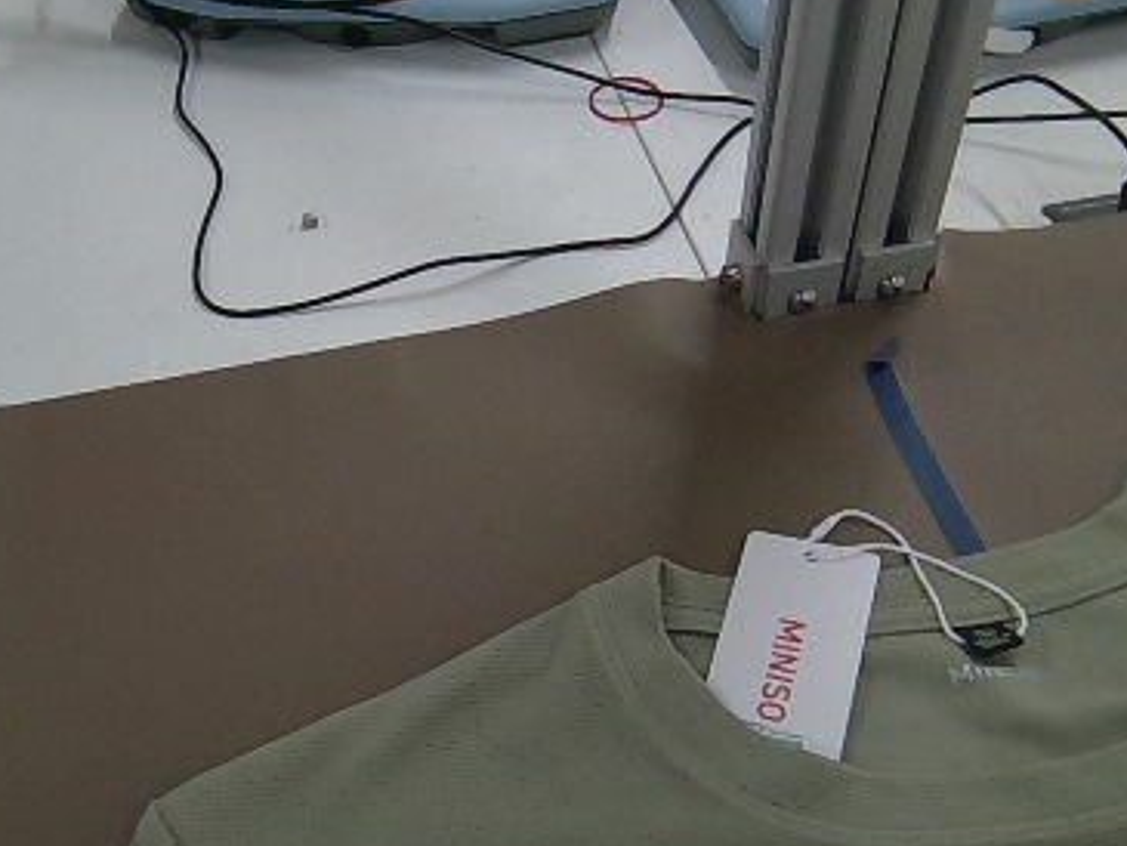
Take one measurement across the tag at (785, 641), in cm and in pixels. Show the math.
Actual size ≈ 4.0 cm
Edges: (724, 628), (860, 657)
Size in pixels = √((860 - 724)² + (657 - 628)²) = 139 px
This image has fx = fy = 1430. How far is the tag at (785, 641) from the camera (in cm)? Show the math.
Depth = focal length · actual size / size in pixels = 1430 · 4.0 / 139 = 41.2 cm
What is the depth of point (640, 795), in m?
0.396
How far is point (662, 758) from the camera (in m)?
0.403
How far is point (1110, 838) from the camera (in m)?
0.377
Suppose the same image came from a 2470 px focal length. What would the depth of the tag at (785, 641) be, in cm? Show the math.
Depth = focal length · actual size / size in pixels = 2470 · 4.0 / 139 = 71.1 cm
